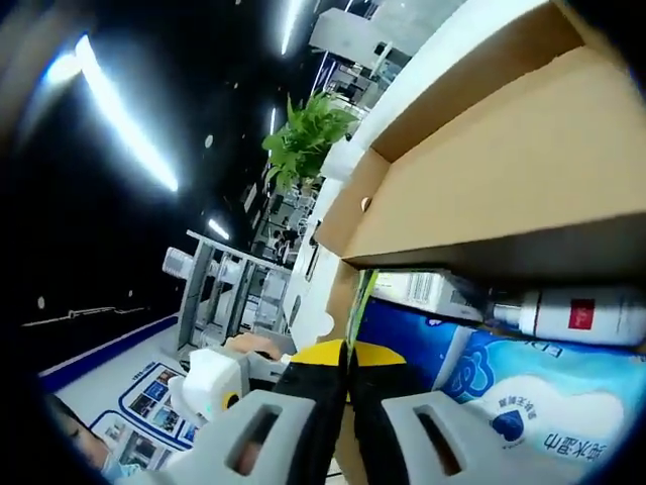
Q1. Can you tell me whether pixel (219, 151) or the lid at pixel (505, 162) is closer to the camera?
A1. The lid at pixel (505, 162)

Q2. How do pixel (225, 166) and pixel (281, 203) compare, which is closer to the camera?
A2. Pixel (225, 166)

Q3. hey which is further back, pixel (453, 244) or pixel (231, 365)
A3. Pixel (231, 365)

Q4. what depth is pixel (369, 347) at
Measure in centimeters. No need to be exact.
A4. Around 10 cm

Q5. Depth reading at pixel (499, 123) (centimeters)? No need to be exact.
A5. Around 9 cm

Q6. distance from pixel (499, 123) to the lid at pixel (505, 162) (centimeters)? No need to be exact.
A6. Around 4 cm

